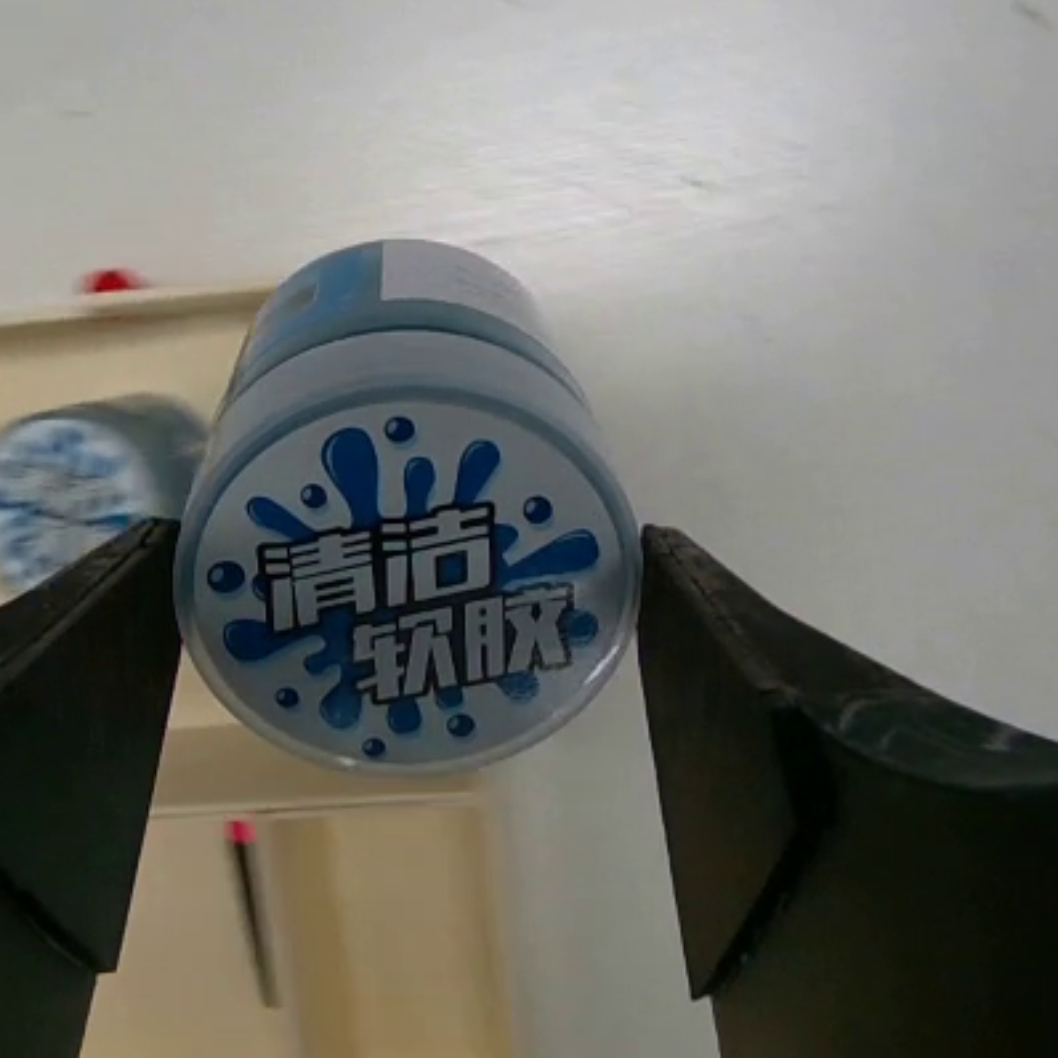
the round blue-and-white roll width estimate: 58 mm.
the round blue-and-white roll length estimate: 87 mm.
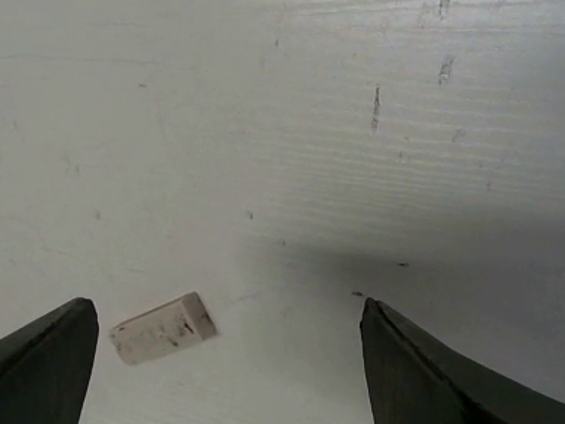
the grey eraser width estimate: 21 mm.
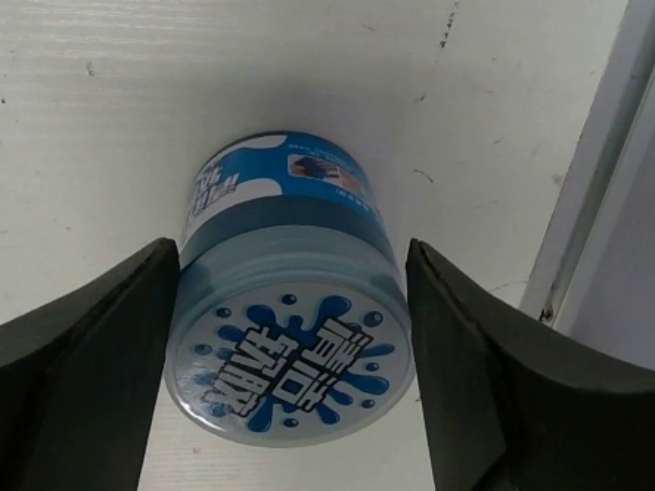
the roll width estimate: 56 mm.
